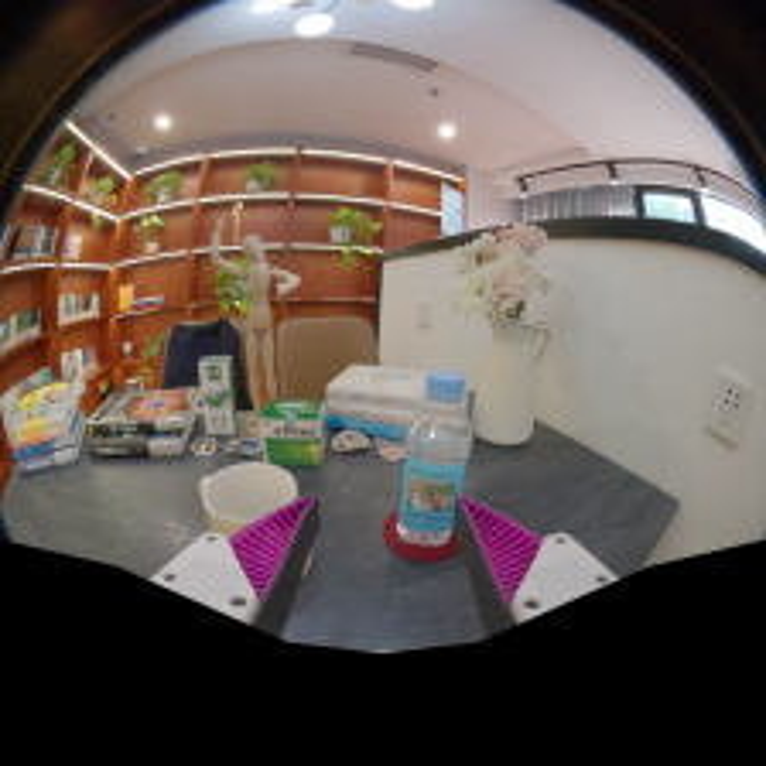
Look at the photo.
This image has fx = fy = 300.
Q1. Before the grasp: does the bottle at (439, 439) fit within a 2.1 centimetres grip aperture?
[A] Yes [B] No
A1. [B]

